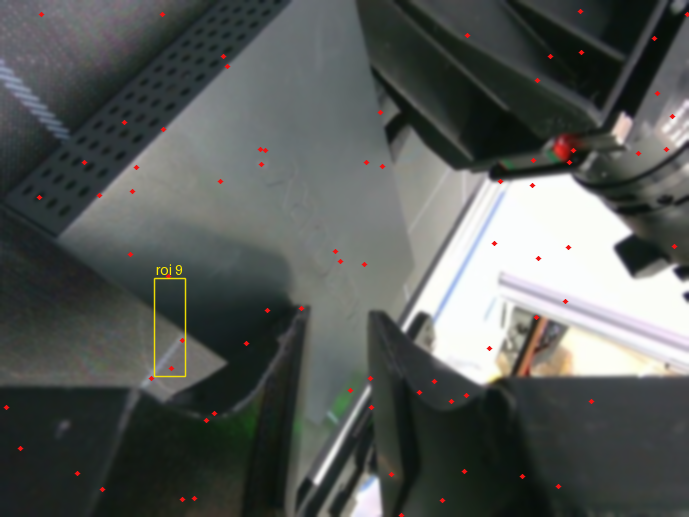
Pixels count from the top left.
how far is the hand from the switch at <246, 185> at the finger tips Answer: 0.059 m
